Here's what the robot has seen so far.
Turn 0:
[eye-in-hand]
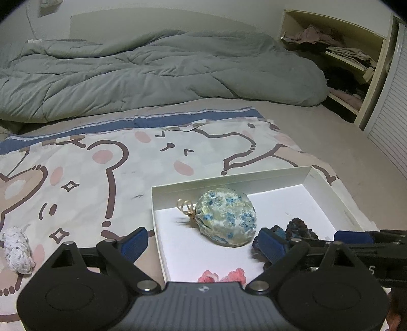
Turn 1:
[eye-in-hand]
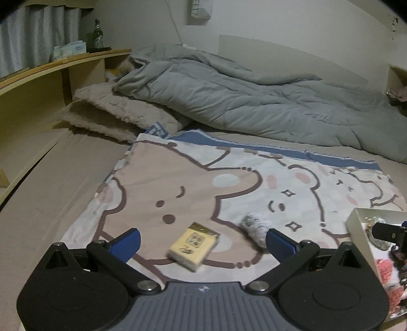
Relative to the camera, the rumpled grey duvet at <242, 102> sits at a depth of 66 centimeters.
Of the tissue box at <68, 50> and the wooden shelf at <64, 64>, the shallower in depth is the wooden shelf.
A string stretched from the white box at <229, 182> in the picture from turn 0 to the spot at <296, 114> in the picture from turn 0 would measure 63 centimeters.
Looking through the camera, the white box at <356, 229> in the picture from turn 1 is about 30 centimeters away.
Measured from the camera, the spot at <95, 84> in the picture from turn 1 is 55 centimeters away.
